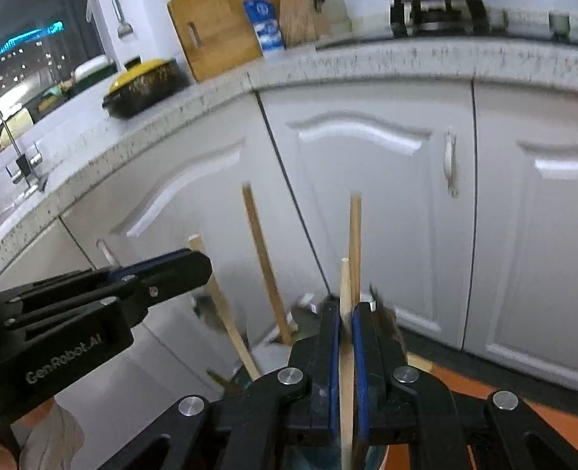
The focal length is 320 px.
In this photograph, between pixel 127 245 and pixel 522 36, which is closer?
pixel 522 36

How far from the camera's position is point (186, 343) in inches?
27.02

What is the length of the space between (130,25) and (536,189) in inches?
47.67

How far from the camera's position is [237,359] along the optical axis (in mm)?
813

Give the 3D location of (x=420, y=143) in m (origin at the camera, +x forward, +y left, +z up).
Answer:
(0.444, -0.199, 0.142)

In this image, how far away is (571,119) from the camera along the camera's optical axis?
9.64 inches

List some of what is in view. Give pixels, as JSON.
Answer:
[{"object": "window", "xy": [16, 20]}]

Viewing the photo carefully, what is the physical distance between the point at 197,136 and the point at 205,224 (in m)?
0.182

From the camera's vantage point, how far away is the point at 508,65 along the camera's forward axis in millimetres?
255

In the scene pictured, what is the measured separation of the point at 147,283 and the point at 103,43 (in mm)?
1140

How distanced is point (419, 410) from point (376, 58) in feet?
1.421

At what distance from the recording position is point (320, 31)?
0.822m

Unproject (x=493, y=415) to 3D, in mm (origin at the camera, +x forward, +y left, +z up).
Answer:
(55, -46, -44)

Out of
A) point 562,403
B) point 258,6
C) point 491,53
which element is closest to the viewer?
point 491,53

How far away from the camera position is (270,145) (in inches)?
27.98

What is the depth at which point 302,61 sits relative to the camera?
476mm

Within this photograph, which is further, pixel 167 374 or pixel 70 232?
pixel 167 374

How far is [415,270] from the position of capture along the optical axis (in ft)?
2.109
